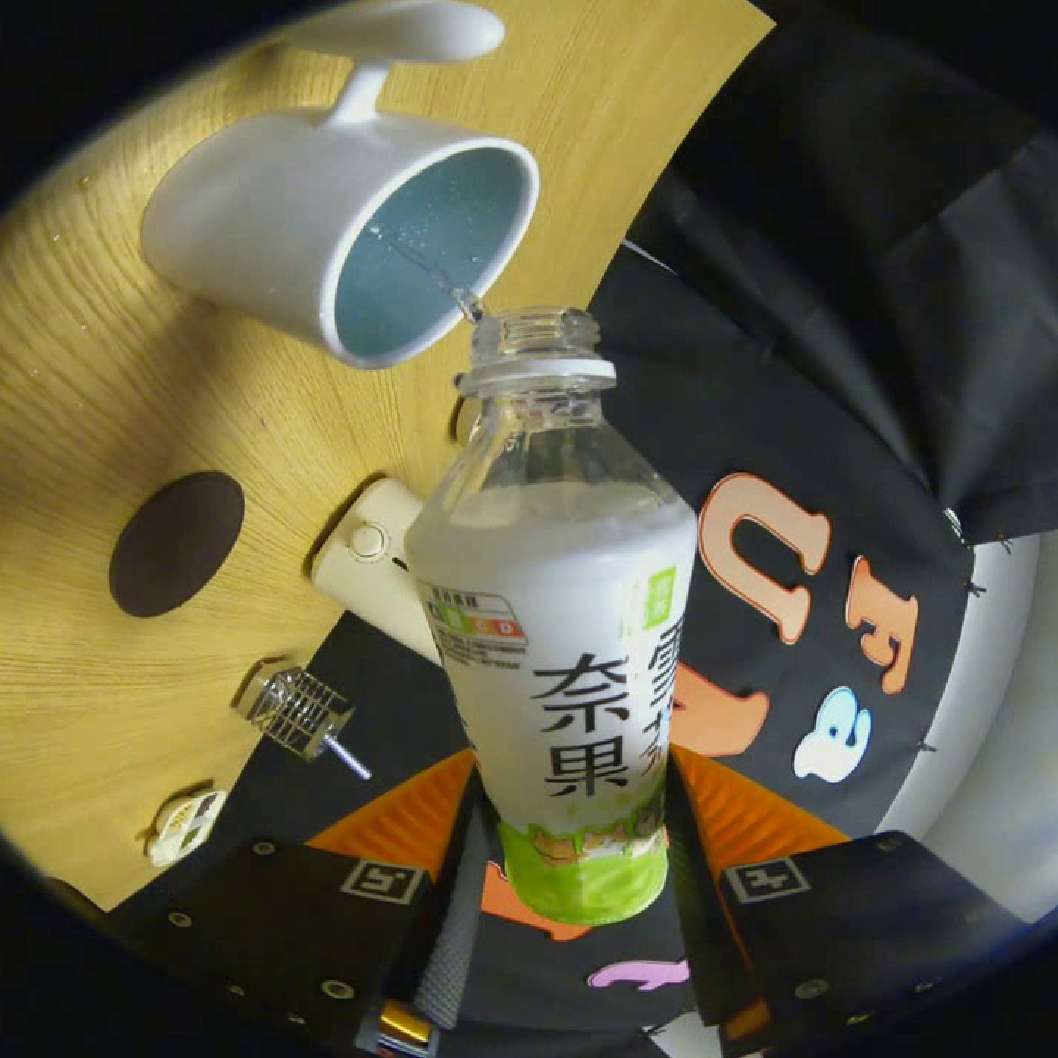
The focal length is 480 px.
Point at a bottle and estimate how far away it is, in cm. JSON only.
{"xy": [567, 632], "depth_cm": 7.7}
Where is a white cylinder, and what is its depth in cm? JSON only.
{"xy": [372, 566], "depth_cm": 36.0}
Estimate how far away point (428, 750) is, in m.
0.564
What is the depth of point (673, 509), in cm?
8.2
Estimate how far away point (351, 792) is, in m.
0.520
